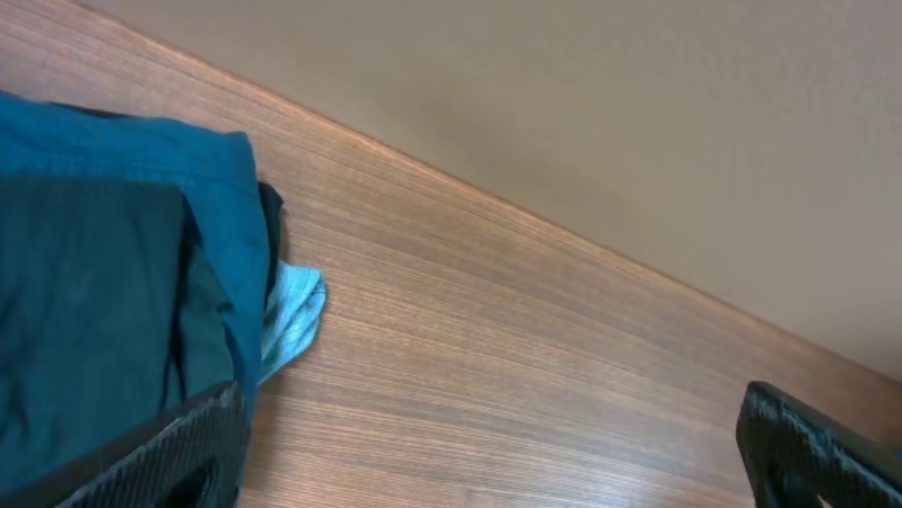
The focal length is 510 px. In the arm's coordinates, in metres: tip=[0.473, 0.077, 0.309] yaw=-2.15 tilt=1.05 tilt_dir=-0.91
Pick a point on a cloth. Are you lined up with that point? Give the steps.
Cloth: pixel (296, 301)
Spot straight below the gripper: (259, 475)
Offset right in the image: about -0.003 m
Offset up in the image: about 0.110 m
Image right, in the arm's axes = (cos(yaw), sin(yaw)) = (cos(-2.15), sin(-2.15)) = (-0.547, -0.837)
Image up, in the arm's axes = (-sin(yaw), cos(yaw)) = (0.837, -0.547)
Move = offset right * image right + offset up * image up = -0.003 * (-0.547, -0.837) + 0.110 * (0.837, -0.547) = (0.094, -0.058) m
Target = tip + move = (0.473, 0.077) + (0.094, -0.058) = (0.567, 0.019) m
Distance to move = sqrt(0.094^2 + (-0.058)^2) = 0.110 m
Lined up (within 0.02 m)? 0.110 >= 0.02, so no
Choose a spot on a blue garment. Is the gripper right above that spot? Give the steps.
Blue garment: pixel (55, 140)
Spot straight below the gripper: (259, 475)
Offset right in the image: about -0.150 m
Offset up in the image: about 0.155 m
Image right, in the arm's axes = (cos(yaw), sin(yaw)) = (cos(-2.15), sin(-2.15)) = (-0.547, -0.837)
Image up, in the arm's axes = (-sin(yaw), cos(yaw)) = (0.837, -0.547)
Move = offset right * image right + offset up * image up = -0.150 * (-0.547, -0.837) + 0.155 * (0.837, -0.547) = (0.212, 0.041) m
Target = tip + move = (0.473, 0.077) + (0.212, 0.041) = (0.685, 0.118) m
Distance to move = sqrt(0.212^2 + 0.041^2) = 0.216 m
Lined up (within 0.02 m)? 0.216 >= 0.02, so no
